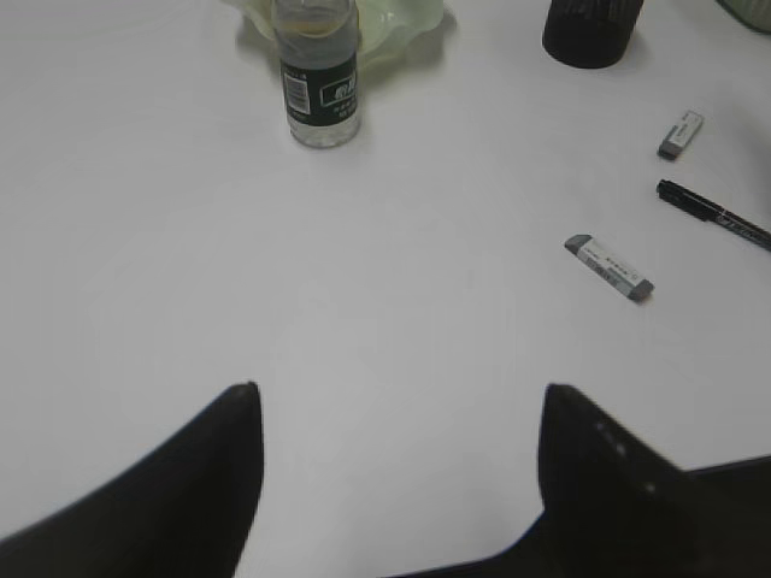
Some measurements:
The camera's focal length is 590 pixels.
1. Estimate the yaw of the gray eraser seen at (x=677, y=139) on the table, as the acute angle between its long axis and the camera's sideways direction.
50°
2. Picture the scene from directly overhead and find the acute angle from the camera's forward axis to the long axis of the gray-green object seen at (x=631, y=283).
39°
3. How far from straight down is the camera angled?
33°
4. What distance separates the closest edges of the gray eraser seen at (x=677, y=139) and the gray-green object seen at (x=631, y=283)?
4.7 inches
